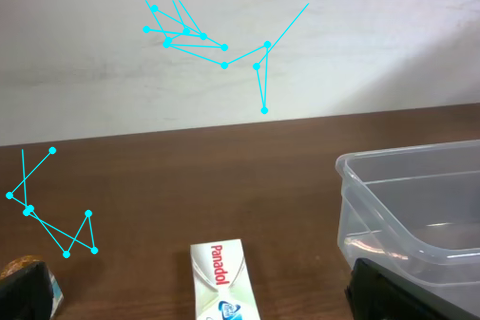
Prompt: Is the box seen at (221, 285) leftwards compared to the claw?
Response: No

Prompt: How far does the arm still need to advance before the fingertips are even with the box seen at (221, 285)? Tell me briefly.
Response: 11.7 centimetres along the approach axis.

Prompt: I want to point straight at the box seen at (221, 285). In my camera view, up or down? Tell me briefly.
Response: Down in the wrist-cam view.

